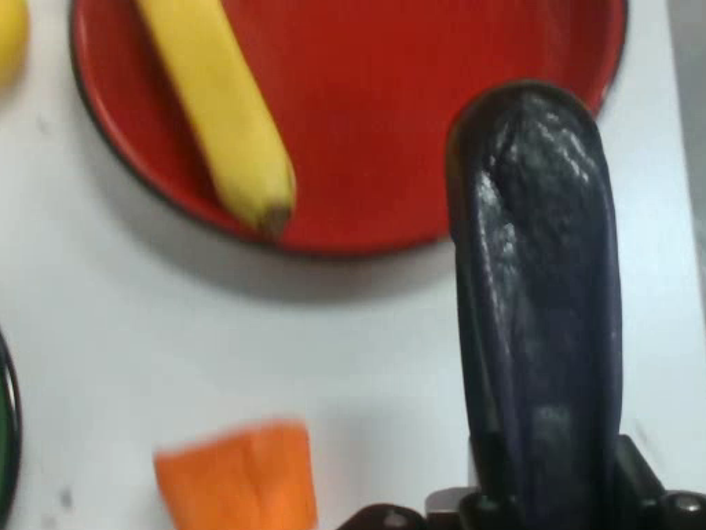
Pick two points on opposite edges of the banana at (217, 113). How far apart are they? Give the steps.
Real span ≈ 3.1 cm
Opposite edges: (190, 126), (260, 95)
Span in the image = sqrt((260 - 190)^2 + (126 - 95)^2) = 77 px
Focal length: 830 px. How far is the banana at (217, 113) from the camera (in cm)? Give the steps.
Distance from the camera = focal length * real span / span in the image = 830 * 3.1 / 77 = 33.4 cm
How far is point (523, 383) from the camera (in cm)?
17.0
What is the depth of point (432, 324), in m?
0.369
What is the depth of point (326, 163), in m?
0.378
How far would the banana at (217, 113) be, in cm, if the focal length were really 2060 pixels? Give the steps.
Distance from the camera = focal length * real span / span in the image = 2060 * 3.1 / 77 = 82.9 cm
